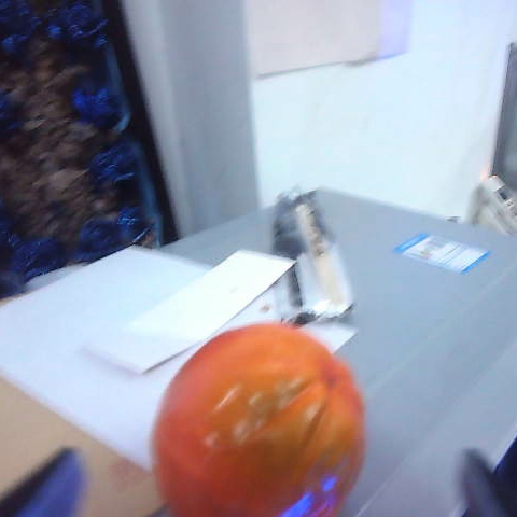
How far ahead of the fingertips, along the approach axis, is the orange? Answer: 39 mm
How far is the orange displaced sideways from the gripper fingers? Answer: Left: 8 mm
